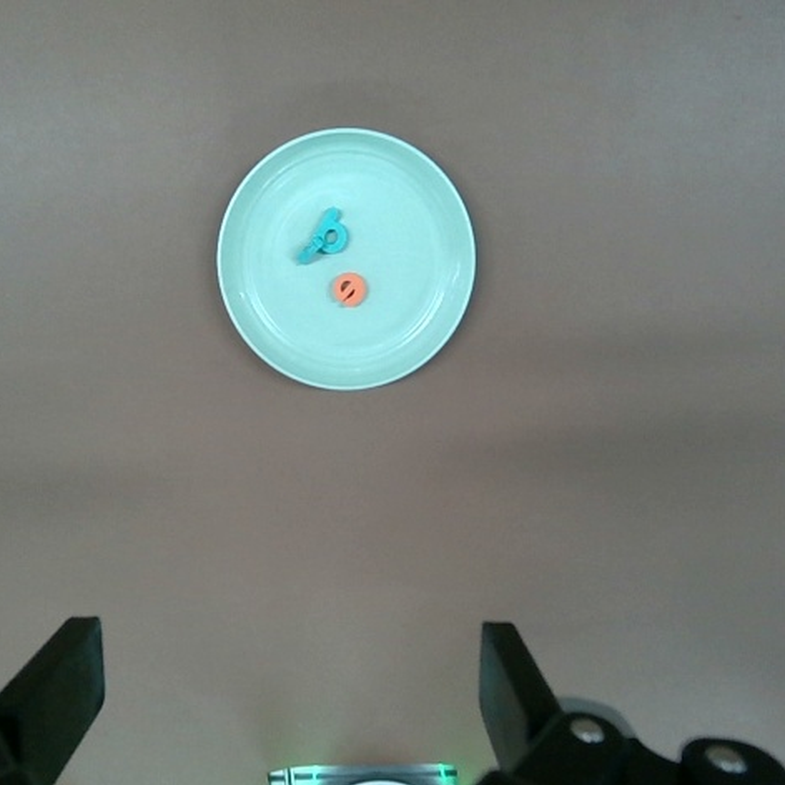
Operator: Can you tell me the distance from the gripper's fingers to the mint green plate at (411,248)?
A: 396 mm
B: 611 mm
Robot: A: 396 mm
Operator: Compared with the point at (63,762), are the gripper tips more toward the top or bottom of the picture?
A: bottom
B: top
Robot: B: top
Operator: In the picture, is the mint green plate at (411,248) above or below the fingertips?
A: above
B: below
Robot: A: above
